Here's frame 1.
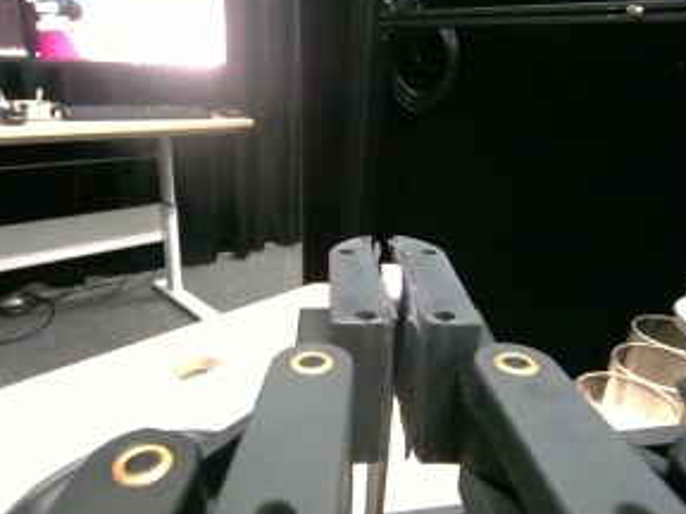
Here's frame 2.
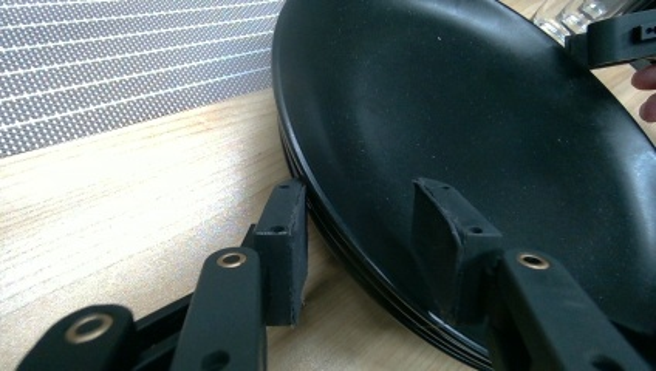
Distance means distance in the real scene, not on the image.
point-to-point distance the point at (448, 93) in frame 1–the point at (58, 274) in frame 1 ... 1.61 metres.
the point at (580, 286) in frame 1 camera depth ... 1.26 metres.
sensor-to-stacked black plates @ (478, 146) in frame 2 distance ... 0.18 metres.
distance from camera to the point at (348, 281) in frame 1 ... 0.09 metres.
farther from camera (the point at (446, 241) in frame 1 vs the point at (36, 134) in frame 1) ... The point at (446, 241) in frame 1.
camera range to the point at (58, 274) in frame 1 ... 2.00 metres.
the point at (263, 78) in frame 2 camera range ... 0.18 metres.
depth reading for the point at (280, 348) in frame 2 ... 0.12 metres.
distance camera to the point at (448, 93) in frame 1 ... 1.43 metres.
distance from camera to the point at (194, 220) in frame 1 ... 2.30 metres.
